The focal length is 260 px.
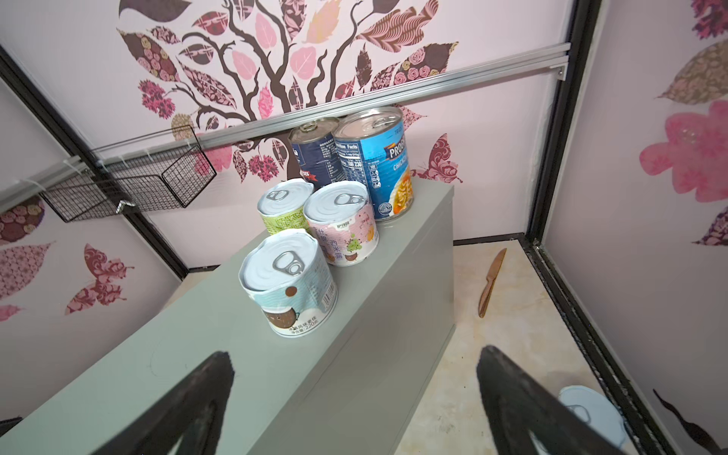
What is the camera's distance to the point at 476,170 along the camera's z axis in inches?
26.47

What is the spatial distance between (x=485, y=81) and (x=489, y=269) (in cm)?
41.3

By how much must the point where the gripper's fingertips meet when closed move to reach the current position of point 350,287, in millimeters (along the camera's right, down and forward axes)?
(-2, 19, 172)

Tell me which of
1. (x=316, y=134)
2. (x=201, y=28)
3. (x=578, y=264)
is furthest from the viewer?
(x=578, y=264)

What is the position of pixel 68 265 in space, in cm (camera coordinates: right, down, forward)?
(-75.6, 12.5, 67.4)

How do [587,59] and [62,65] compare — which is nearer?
[587,59]

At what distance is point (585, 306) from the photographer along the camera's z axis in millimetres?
564

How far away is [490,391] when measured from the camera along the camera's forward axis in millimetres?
87

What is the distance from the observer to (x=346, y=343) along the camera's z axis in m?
0.242

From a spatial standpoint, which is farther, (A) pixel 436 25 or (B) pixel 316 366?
(A) pixel 436 25

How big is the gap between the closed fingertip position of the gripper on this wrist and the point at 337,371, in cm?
17.1

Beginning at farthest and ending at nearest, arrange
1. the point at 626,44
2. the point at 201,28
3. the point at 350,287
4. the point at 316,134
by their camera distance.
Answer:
the point at 201,28, the point at 626,44, the point at 316,134, the point at 350,287

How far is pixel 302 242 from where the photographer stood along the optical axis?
0.245 m

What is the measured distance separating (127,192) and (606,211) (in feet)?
3.884

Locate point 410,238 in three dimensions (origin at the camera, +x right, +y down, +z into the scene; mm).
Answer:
(67, 24, 298)

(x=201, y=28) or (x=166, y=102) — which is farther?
(x=166, y=102)

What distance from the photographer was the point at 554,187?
61.6 centimetres

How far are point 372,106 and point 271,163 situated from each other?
0.326 m

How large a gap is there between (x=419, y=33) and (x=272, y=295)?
21.24 inches

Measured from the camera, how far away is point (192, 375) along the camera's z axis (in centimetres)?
7.8

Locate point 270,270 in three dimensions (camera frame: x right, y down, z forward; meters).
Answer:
(-0.073, 0.045, 0.224)

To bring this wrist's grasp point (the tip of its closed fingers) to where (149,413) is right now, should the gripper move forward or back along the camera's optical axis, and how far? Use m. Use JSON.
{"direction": "back", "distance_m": 0.029}

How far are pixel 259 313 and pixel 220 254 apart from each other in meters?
0.767

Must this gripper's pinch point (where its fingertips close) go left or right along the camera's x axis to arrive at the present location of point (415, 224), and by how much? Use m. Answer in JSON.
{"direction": "right", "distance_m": 0.077}

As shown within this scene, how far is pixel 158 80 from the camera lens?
0.606 m

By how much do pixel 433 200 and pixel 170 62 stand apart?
654mm

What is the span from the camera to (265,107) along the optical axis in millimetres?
625
